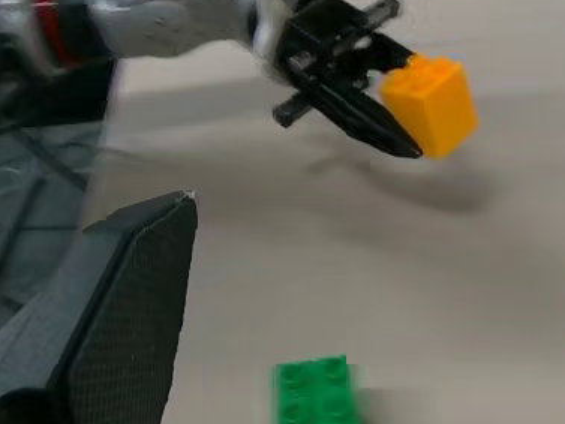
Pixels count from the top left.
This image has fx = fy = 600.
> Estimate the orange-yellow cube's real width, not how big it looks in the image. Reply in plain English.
4.1cm
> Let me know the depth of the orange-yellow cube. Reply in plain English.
I'd estimate 29.8cm.
